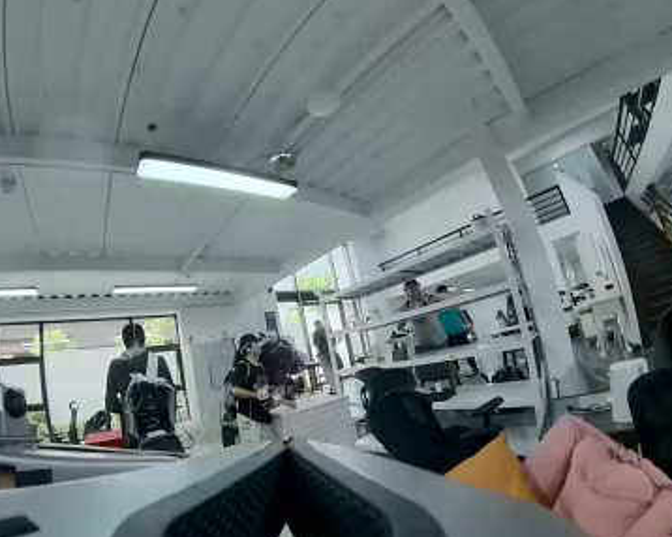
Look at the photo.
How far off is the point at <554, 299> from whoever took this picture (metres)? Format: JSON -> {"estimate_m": 2.056}
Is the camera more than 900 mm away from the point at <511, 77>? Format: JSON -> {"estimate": true}
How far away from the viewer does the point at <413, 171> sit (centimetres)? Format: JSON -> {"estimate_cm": 304.1}
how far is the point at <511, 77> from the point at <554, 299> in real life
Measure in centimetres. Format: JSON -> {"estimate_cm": 168.3}
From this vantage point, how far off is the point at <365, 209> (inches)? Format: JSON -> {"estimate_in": 135.6}
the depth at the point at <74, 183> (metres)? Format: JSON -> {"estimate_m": 1.710}
